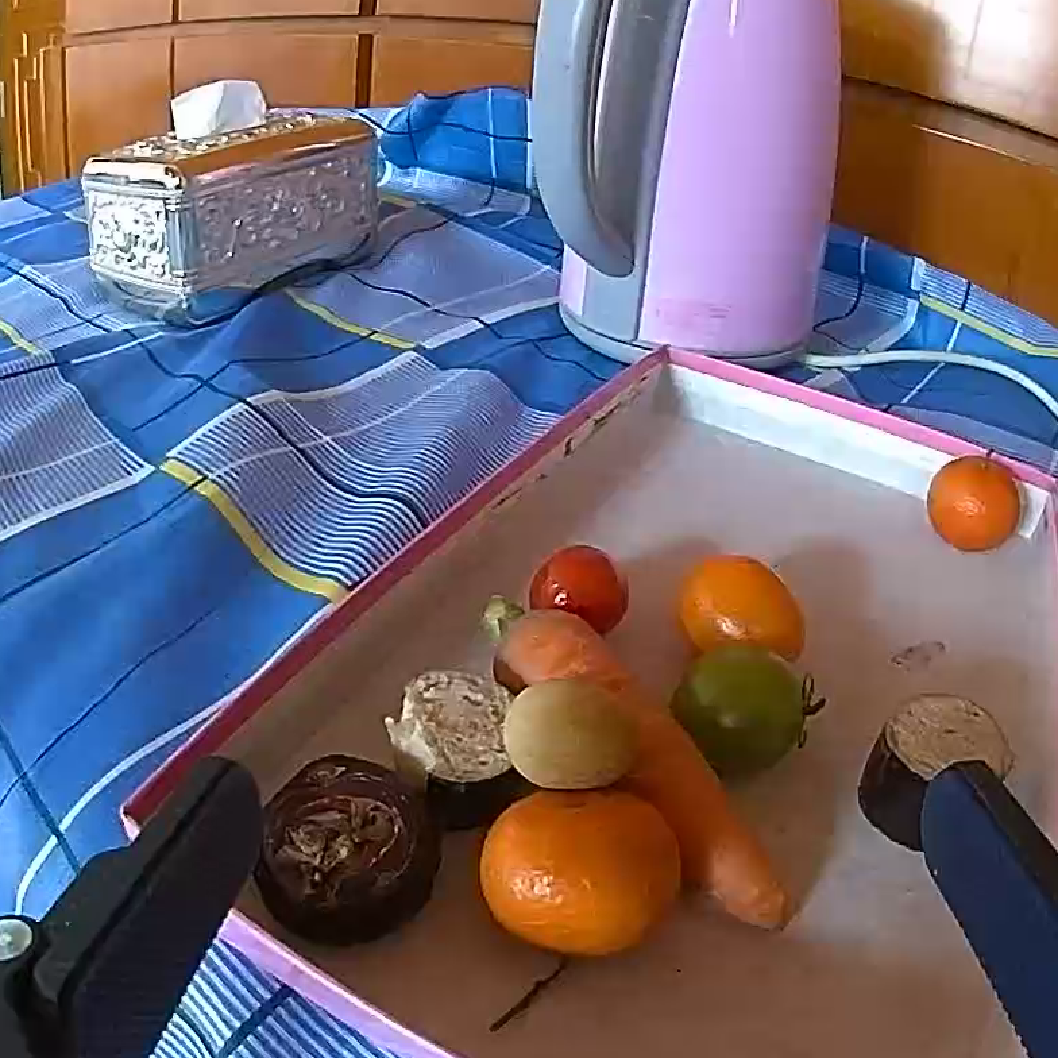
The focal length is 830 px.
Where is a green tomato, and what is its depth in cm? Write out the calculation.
Location: (742, 701)
Opposite edges: (706, 652), (784, 755)
Size in the image = √((784 - 706)² + (755 - 652)²) = 129 px
Real size ≈ 3.3 cm
Depth = focal length · real size / size in the image = 830 · 3.3 / 129 = 21.2 cm
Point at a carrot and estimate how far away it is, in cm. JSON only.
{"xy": [540, 645], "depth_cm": 20.3}
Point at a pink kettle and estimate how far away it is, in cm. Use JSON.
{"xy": [682, 103], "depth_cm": 34.2}
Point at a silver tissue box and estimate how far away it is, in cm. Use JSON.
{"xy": [195, 226], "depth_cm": 39.9}
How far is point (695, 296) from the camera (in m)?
0.392
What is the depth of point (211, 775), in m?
0.093
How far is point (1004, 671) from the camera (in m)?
0.252
